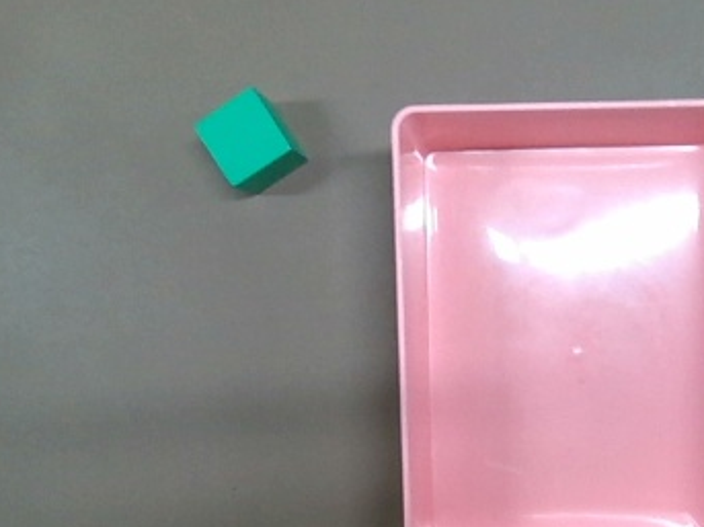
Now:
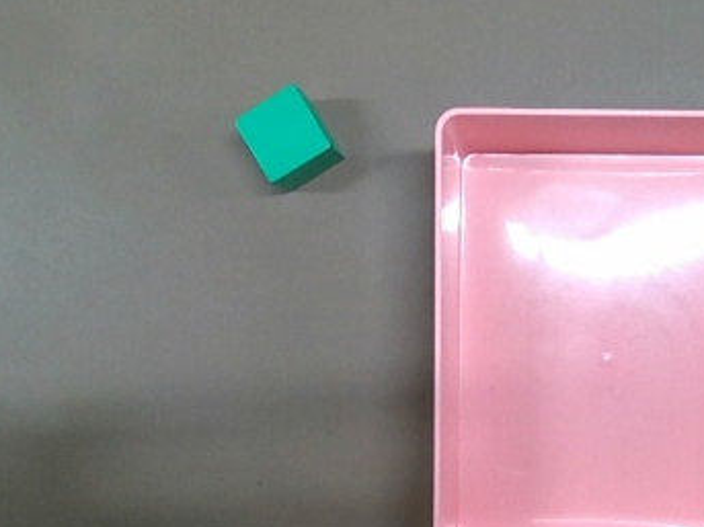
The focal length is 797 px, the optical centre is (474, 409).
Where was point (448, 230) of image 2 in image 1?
[410, 230]
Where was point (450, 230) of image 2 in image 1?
[413, 230]
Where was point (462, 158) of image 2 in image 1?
[425, 157]
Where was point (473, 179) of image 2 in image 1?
[436, 177]
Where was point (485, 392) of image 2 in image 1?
[456, 390]
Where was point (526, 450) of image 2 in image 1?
[499, 447]
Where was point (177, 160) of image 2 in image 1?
[140, 167]
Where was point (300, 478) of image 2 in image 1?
[275, 482]
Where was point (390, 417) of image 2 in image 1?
[363, 418]
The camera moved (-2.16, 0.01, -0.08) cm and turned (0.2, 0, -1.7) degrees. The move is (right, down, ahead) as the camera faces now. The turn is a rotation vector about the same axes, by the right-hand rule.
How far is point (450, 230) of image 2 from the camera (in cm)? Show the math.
Same point in image 1: (413, 230)
Lens distortion: small
Without the rotation = (413, 230) rotated by (-0.2, 0, 1.7) degrees = (418, 231)
Shift in x = 418 - 450 = -32 px
Pixels from centre = 418 - 474 = -56 px
Depth = (focal length × move right - pixels from centre × move ahead) / shift = (797 × (-2.16) - (-56) × (-0.08)) / (-32) = (-1721.52 - 4.48) / (-32) = -1726 / (-32) = 53.9 cm
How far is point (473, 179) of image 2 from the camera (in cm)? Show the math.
Same point in image 1: (436, 177)
Lens distortion: small
Without the rotation = (436, 177) rotated by (-0.2, 0, 1.7) degrees = (443, 179)
Shift in x = 443 - 473 = -30 px
Pixels from centre = 443 - 474 = -31 px
Depth = (focal length × move right - pixels from centre × move ahead) / shift = (797 × (-2.16) - (-31) × (-0.08)) / (-30) = (-1721.52 - 2.48) / (-30) = -1724 / (-30) = 57.5 cm
